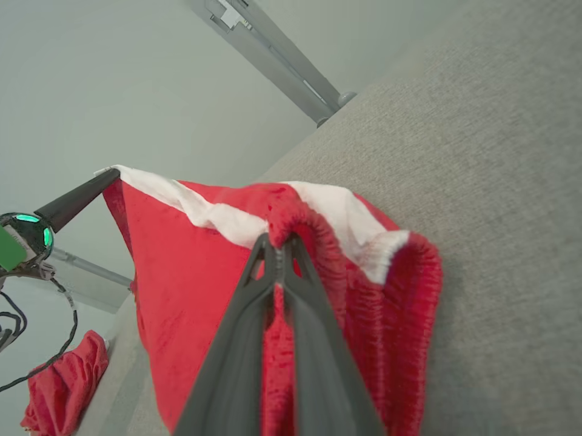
Could you check which is nearer to the camera, the spot at pixel column 487, row 213 or the spot at pixel column 420, row 74? Answer: The spot at pixel column 487, row 213
How far away does the spot at pixel column 131, row 392 sit from the point where this was shot? Answer: 0.295 m
Find which of the spot at pixel column 451, row 262 and the spot at pixel column 213, row 75 lies farther from the camera. Answer: The spot at pixel column 213, row 75
What is the distance between the camera and the spot at pixel column 290, row 130? Answer: 0.589 m
